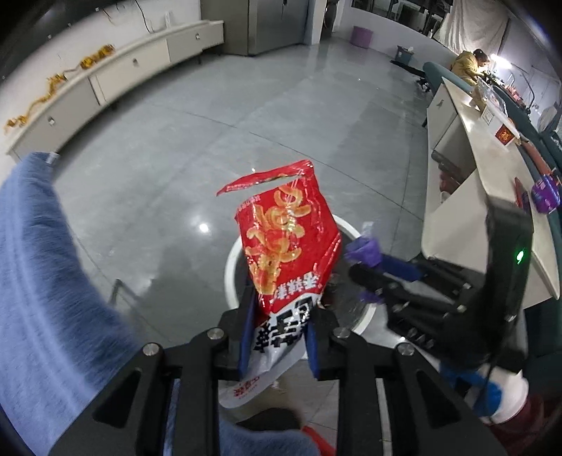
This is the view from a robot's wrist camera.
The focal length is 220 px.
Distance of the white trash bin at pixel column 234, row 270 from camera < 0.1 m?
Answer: no
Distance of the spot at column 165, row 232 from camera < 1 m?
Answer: yes
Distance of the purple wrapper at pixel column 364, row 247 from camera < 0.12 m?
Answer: no
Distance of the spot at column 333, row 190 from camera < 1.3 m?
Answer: yes
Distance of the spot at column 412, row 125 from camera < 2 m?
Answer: yes
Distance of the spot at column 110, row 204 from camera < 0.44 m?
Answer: no
